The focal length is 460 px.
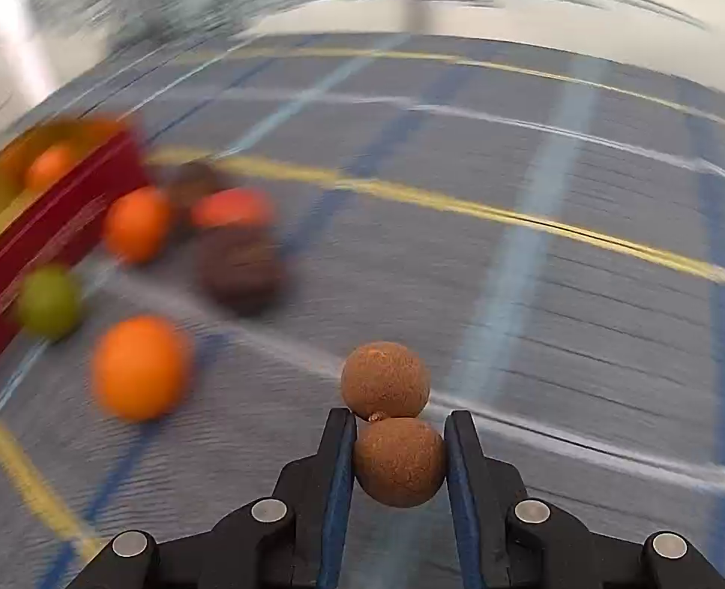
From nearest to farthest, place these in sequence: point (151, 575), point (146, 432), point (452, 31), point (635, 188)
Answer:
1. point (151, 575)
2. point (146, 432)
3. point (635, 188)
4. point (452, 31)

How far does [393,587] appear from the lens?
0.384 feet

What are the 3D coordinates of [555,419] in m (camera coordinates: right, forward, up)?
(0.067, 0.146, -0.044)

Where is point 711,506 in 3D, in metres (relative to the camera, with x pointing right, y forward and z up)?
(0.116, 0.111, -0.072)

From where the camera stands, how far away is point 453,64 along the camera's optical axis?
0.376 meters

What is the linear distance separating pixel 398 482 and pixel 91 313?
0.634ft

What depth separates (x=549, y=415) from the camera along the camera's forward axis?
148mm

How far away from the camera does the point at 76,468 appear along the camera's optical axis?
0.504ft

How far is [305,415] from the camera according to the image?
0.162 m

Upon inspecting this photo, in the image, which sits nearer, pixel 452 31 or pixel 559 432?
pixel 559 432

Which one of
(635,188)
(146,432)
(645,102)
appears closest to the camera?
(146,432)

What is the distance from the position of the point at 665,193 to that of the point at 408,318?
0.174 metres

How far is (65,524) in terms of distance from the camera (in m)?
0.137

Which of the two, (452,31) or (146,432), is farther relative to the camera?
(452,31)

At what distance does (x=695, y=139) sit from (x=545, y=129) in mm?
125

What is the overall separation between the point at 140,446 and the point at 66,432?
0.044 m

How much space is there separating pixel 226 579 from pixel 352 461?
4.9cm

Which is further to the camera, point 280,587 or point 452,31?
point 452,31

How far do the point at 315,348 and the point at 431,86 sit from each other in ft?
0.848

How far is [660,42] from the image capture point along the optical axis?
41.1cm

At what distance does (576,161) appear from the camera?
251 mm

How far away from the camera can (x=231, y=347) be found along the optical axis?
187 millimetres

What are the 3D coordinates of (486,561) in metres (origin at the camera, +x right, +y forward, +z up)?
(0.021, 0.068, -0.046)
